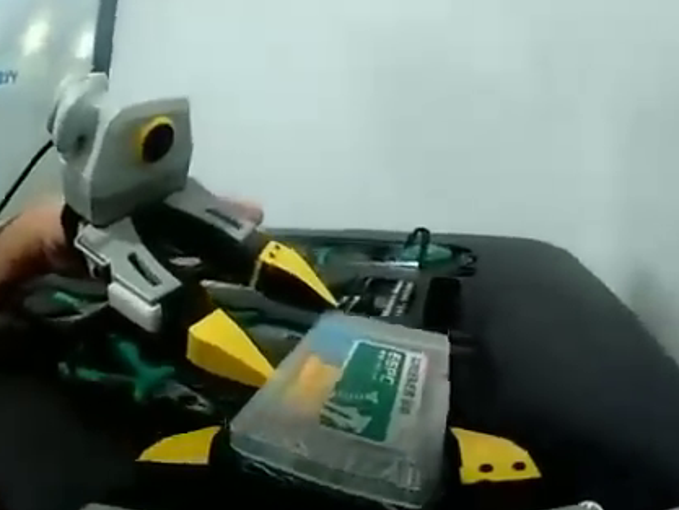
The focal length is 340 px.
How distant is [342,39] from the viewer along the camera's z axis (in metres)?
0.60

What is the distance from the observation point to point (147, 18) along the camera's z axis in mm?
735

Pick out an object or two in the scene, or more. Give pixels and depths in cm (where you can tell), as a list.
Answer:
- open black toolbox (386,294): 28.6 cm
- clear plastic parts box (347,404)

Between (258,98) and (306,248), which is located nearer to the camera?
(306,248)

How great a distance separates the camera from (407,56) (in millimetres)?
573

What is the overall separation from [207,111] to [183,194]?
0.67m

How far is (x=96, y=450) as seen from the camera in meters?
0.11

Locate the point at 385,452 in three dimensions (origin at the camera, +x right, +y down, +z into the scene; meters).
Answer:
(0.016, 0.067, 0.102)

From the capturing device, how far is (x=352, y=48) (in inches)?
23.69

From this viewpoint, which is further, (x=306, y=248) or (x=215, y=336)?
(x=306, y=248)

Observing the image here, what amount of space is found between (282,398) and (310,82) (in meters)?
0.67

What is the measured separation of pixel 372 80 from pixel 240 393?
0.62 meters

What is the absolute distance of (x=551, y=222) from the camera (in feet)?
1.87

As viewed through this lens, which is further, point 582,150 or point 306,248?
point 582,150

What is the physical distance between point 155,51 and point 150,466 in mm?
1055

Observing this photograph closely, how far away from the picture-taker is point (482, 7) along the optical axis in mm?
490

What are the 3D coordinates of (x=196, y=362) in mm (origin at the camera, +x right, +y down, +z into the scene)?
(-68, 50, 147)

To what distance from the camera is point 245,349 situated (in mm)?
148
